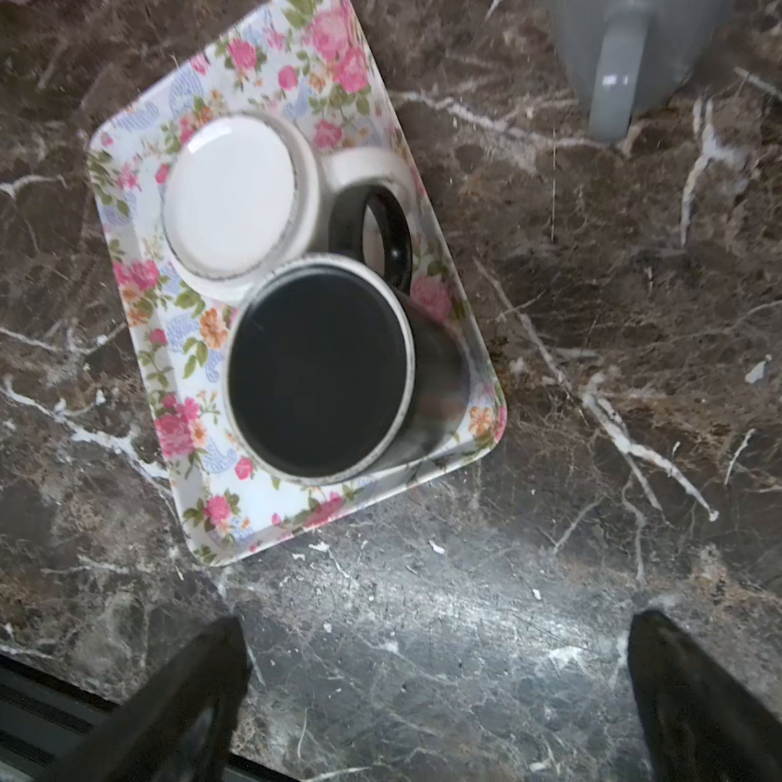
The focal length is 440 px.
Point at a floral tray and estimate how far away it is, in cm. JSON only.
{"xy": [290, 63], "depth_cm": 28.5}
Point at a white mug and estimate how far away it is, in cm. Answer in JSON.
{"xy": [255, 202], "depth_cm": 18.8}
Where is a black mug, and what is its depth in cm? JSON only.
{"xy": [347, 376], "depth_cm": 15.7}
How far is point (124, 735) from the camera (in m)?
0.061
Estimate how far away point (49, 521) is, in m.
0.322
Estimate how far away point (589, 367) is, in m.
0.228
